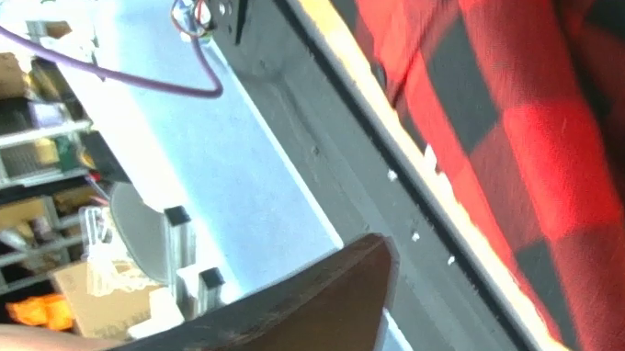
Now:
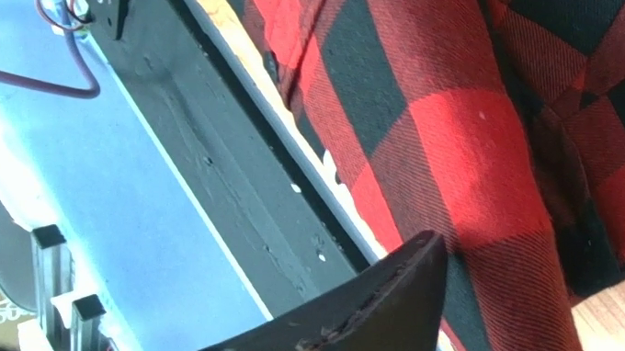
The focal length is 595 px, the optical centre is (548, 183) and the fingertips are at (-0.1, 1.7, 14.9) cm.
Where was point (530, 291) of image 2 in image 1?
[605, 270]
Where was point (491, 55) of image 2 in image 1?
[571, 73]
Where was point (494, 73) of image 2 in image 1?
[574, 88]
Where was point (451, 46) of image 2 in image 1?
[537, 66]
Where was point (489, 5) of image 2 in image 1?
[566, 19]
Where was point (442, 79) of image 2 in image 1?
[529, 94]
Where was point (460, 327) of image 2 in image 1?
[546, 298]
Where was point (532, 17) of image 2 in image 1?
[604, 27]
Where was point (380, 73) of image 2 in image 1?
[478, 87]
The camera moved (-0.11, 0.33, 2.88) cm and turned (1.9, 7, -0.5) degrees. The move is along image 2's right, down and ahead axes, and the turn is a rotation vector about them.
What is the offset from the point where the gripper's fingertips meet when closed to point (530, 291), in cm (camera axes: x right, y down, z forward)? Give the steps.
Match in image 1: (605, 270)
Lens distortion: small
Without the rotation = (605, 270) rotated by (-1.9, -7, 0.5) degrees = (531, 290)
Shift in x = 531 - 530 = 1 px, too small to triangulate
Depth by eye ≈ 14.8 cm
Right of the camera = (x - centre x) × depth / focal length = (530 - 548) × 14.8 / 595 = -0.4 cm
Down from the camera = (y - centre y) × depth / focal length = (291 - 183) × 14.8 / 595 = 2.7 cm
From the fingertips = (right, down, depth) - fingertips = (-0.4, 2.7, 14.8) - (-0.1, 1.7, 14.9) = (-0.3, 1.0, -0.1) cm
Between the fingers? yes
